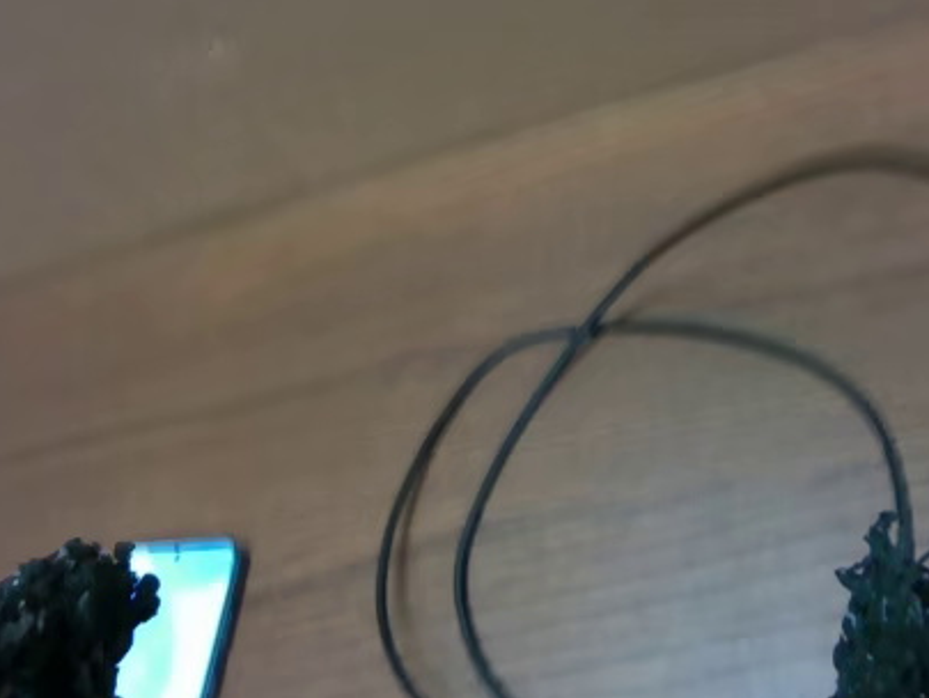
How big is the gap between the gripper tips and the phone at column 168, row 680?
about 30.4 centimeters
